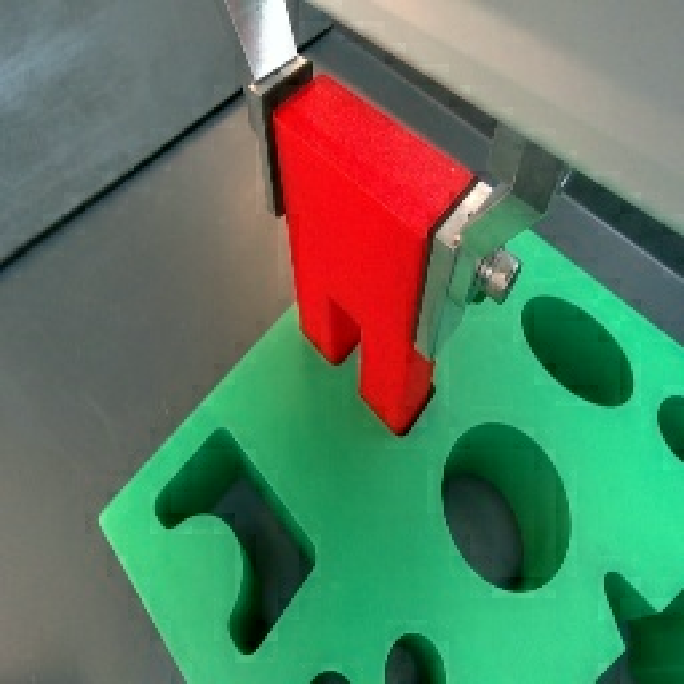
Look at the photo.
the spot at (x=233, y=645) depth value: 149 mm.
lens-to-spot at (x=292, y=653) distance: 148 mm.
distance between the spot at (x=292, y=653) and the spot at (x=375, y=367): 84 mm.
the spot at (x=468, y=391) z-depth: 191 mm.
